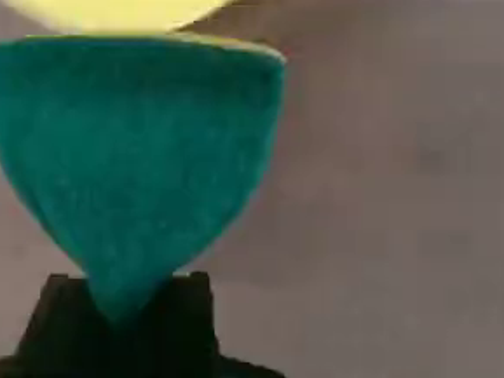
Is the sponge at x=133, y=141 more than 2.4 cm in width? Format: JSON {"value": true}
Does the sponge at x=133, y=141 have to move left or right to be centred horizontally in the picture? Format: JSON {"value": "right"}
